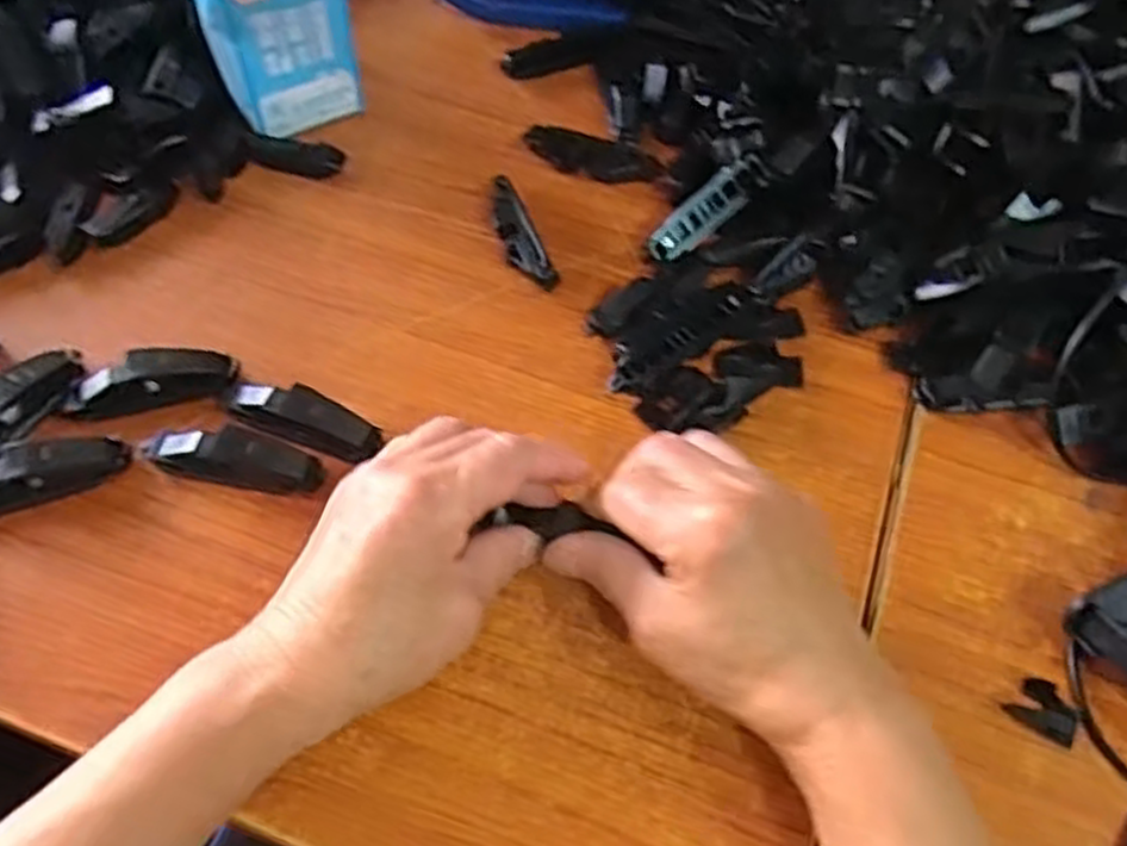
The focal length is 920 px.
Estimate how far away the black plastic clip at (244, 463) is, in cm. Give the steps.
Edges: (147, 442), (324, 477)
Physical span ~ 7.9 cm
Span in pixels = sqrt((324 - 147)**2 + (477 - 442)**2) = 180 px
Distance from the camera = focal length * physical span / span in pixels = 920 * 7.9 / 180 = 40.4 cm
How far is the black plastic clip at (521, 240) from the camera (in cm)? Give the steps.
Edges: (493, 178), (548, 291)
Physical span ~ 6.6 cm
Span in pixels = sqrt((548 - 493)**2 + (291 - 178)**2) = 126 px
Distance from the camera = focal length * physical span / span in pixels = 920 * 6.6 / 126 = 48.2 cm
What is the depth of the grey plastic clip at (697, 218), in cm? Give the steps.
Edges: (649, 255), (746, 169)
Physical span ~ 6.9 cm
Span in pixels = sqrt((746 - 649)**2 + (255 - 169)**2) = 130 px
Distance from the camera = focal length * physical span / span in pixels = 920 * 6.9 / 130 = 48.8 cm
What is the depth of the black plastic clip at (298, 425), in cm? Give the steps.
Edges: (234, 389), (383, 446)
Physical span ~ 7.2 cm
Span in pixels = sqrt((383 - 234)**2 + (446 - 389)**2) = 160 px
Distance from the camera = focal length * physical span / span in pixels = 920 * 7.2 / 160 = 41.4 cm
